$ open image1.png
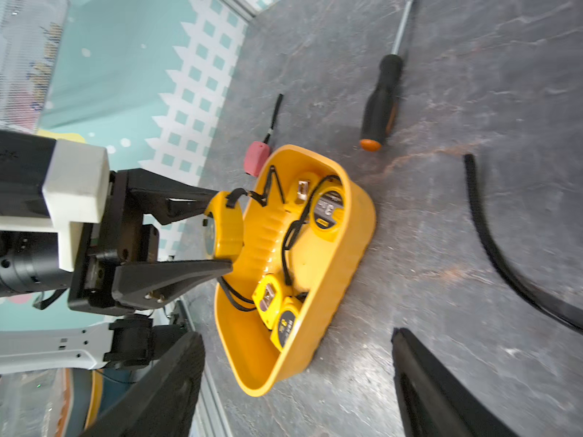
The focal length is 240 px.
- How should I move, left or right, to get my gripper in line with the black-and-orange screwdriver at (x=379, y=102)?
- Right
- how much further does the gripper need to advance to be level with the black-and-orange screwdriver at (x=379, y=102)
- ~21.2 centimetres
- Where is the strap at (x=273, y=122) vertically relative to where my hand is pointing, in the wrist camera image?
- Up 2.1 centimetres
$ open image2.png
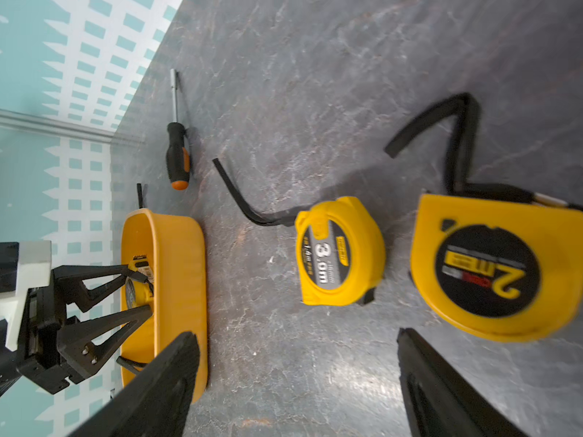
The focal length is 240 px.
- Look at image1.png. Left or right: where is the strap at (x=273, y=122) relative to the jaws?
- Left
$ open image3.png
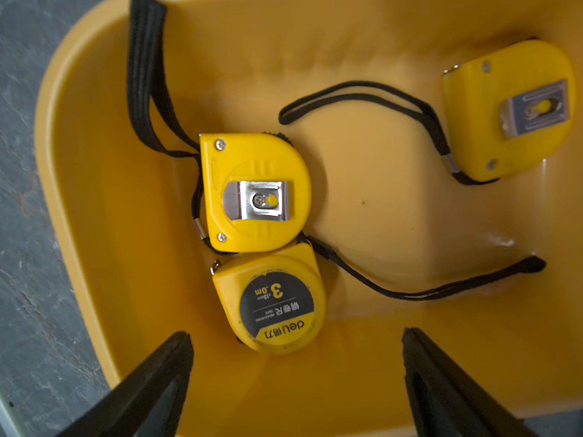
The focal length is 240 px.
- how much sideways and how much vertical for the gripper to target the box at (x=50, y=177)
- Left 8.0 centimetres, then up 6.1 centimetres
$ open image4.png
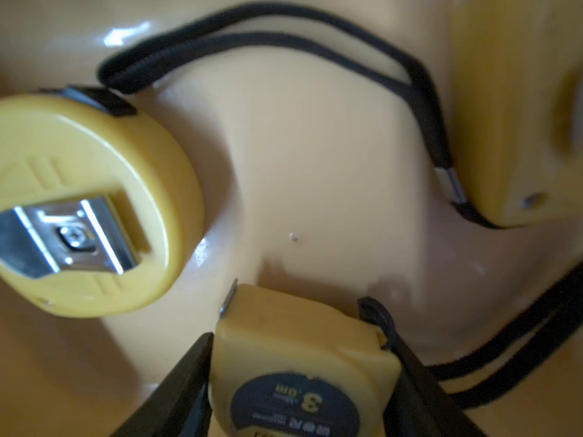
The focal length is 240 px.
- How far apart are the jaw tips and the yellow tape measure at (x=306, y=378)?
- ~2.8 centimetres
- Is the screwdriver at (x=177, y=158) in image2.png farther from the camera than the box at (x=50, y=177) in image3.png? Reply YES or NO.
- YES
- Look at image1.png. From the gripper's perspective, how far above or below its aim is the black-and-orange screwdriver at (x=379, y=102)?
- Up 6.9 centimetres
